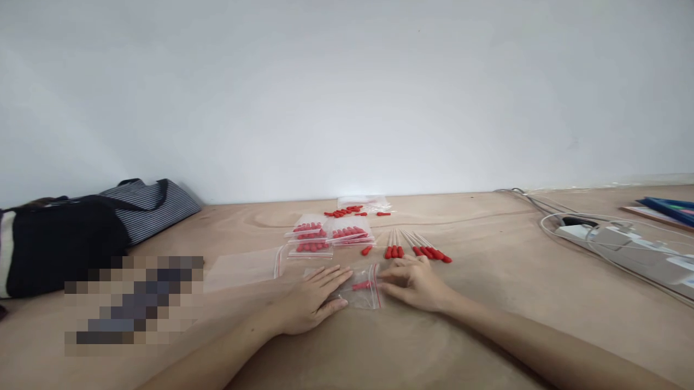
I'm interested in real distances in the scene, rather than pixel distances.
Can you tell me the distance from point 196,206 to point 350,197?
54.9cm

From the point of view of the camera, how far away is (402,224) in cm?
49.1

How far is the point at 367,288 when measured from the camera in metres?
0.286

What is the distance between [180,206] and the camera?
0.575m

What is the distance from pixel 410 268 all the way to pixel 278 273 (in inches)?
9.91

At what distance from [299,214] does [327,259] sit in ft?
0.822

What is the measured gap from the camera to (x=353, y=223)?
483mm

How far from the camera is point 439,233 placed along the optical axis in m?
0.443

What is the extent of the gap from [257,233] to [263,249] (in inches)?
3.24

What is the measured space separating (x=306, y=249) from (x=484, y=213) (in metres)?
0.552

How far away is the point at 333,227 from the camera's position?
1.518 feet

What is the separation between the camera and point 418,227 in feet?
1.544

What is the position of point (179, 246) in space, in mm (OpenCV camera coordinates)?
(-414, 171, 449)

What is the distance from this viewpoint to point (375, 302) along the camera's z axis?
26.4 centimetres

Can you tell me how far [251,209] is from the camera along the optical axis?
0.649 metres

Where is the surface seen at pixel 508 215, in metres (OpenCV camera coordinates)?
(0.498, 0.086, 0.509)

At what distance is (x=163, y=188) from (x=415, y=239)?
74.7 cm

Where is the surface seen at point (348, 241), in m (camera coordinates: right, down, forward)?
(0.003, 0.147, 0.413)
